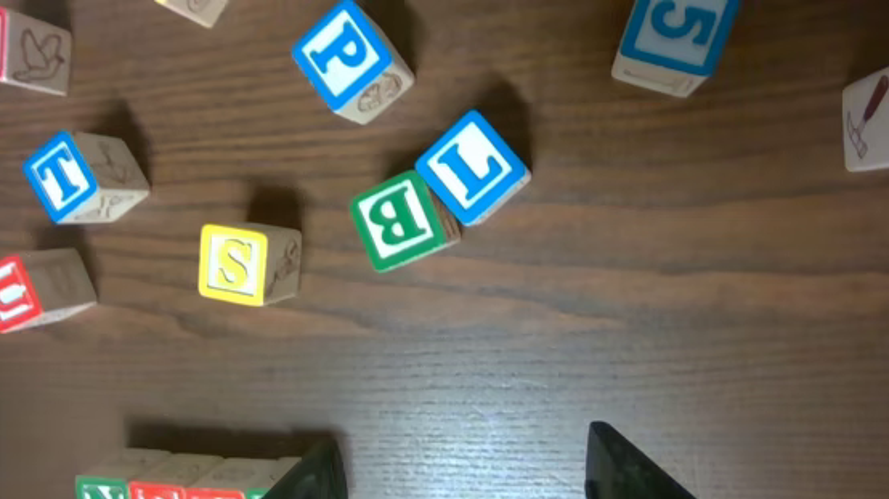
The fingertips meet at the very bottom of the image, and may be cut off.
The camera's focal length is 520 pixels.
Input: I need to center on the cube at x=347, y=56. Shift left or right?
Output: Left for the cube at x=347, y=56.
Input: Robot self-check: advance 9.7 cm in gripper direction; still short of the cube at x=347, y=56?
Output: Yes
